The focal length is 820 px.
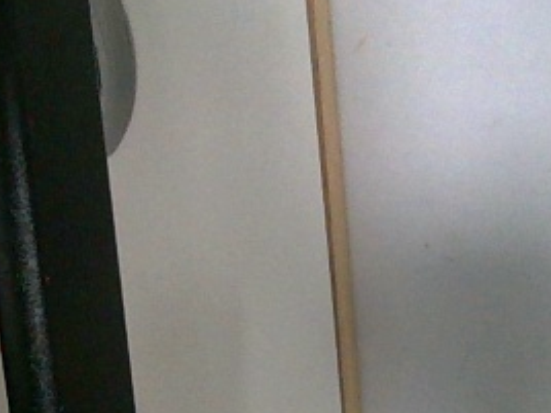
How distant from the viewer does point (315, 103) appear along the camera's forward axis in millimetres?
220

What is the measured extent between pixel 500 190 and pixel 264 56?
7.1 centimetres

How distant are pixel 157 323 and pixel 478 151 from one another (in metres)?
0.106

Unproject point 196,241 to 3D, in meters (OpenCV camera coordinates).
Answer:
(-0.016, 0.007, 0.165)

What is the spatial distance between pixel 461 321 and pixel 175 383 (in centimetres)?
9.8

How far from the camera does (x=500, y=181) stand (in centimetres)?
21.7

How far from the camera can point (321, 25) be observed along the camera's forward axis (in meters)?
0.226

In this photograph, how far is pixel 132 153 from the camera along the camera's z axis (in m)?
0.148

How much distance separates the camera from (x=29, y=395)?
8.2cm

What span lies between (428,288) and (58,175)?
159mm

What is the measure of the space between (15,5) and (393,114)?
0.157 metres

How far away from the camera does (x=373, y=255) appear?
23.4cm

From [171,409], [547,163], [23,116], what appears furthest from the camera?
[547,163]

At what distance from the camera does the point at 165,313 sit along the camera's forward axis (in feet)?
0.505

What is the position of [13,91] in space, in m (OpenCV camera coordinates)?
(-0.026, -0.012, 0.082)

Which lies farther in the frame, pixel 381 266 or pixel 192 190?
pixel 381 266

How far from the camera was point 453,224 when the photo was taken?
0.223 meters

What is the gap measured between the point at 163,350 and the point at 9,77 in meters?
0.082

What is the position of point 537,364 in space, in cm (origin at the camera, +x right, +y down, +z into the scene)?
(6.8, 4.1, 21.7)

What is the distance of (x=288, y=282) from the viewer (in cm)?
20.2

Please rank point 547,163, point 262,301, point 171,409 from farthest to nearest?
point 547,163, point 262,301, point 171,409

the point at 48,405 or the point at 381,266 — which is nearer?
the point at 48,405
